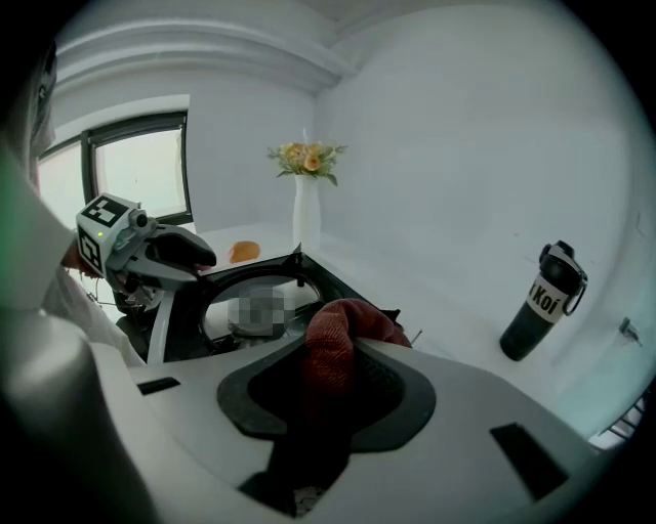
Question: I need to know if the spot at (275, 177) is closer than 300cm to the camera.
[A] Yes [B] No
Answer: [A] Yes

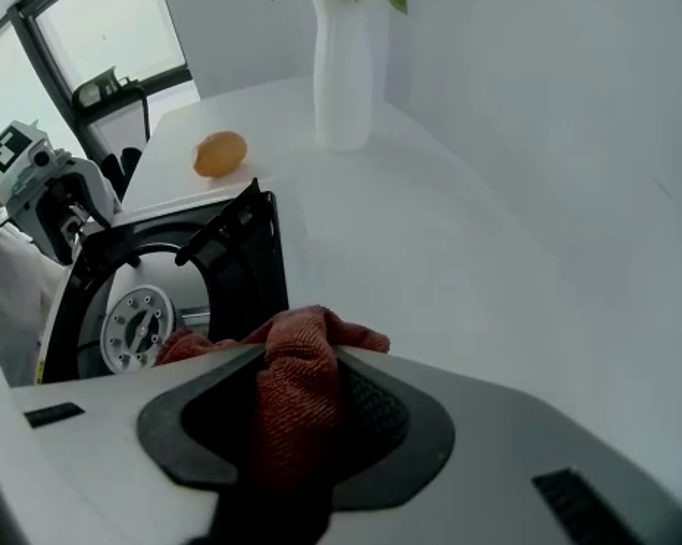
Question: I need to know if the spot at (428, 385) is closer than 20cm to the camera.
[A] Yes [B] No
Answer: [A] Yes

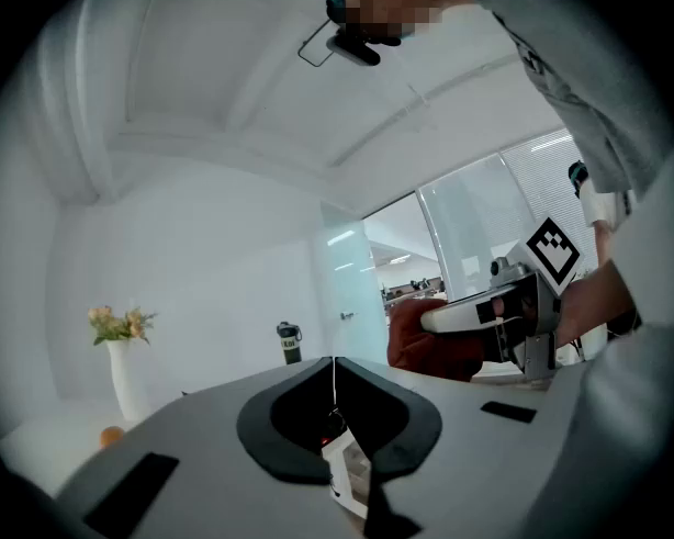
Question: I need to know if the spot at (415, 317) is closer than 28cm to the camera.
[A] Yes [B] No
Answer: [A] Yes

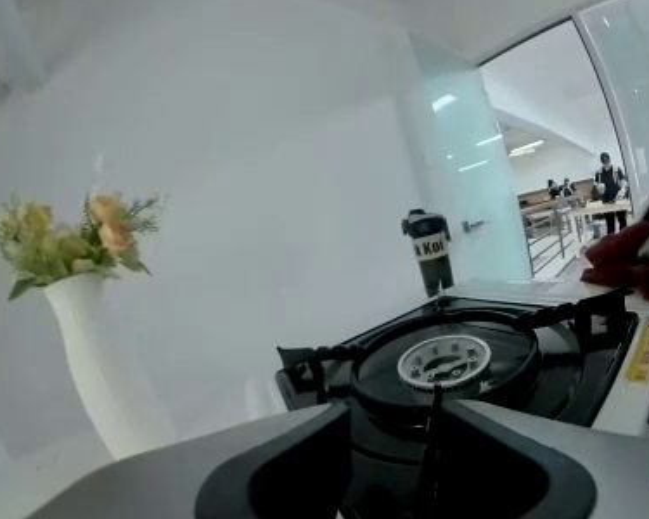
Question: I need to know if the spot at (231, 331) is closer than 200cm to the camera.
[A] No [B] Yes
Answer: [B] Yes

